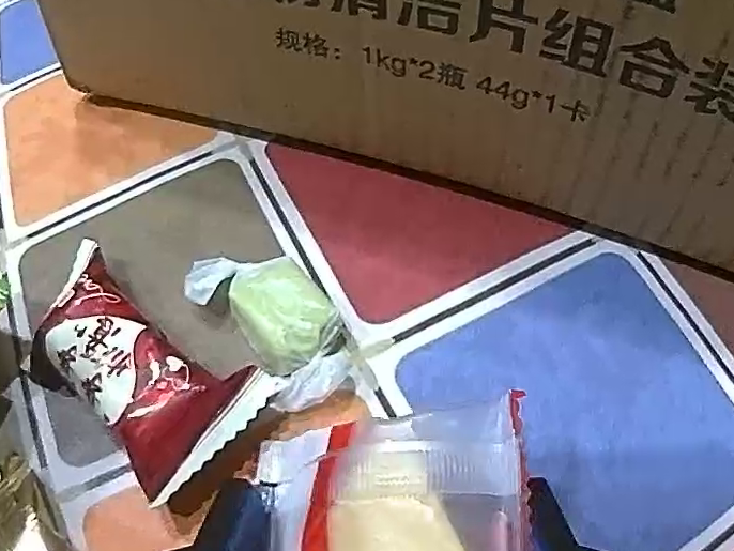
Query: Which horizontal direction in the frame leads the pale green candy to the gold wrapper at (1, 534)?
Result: Left.
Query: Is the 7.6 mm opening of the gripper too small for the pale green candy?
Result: Yes.
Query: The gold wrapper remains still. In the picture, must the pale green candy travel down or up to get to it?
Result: Down.
